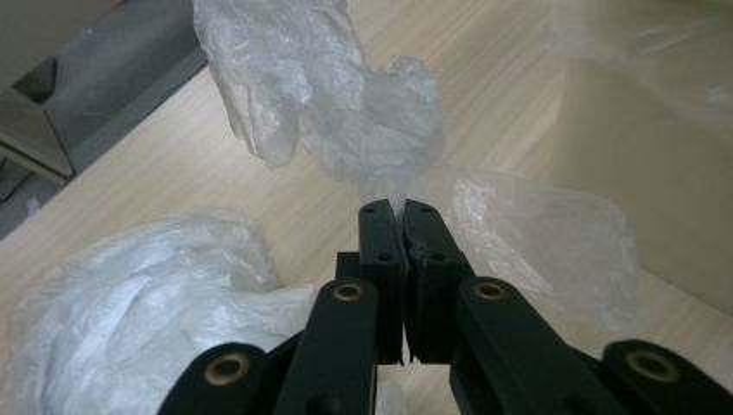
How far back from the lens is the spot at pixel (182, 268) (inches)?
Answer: 7.1
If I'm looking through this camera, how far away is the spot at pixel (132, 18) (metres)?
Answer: 1.795
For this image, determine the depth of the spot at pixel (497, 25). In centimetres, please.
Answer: 26.8
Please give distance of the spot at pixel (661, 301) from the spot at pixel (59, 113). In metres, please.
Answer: 2.073
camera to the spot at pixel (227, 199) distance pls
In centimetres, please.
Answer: 26.2
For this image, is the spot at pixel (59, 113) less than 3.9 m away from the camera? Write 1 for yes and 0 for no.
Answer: 1
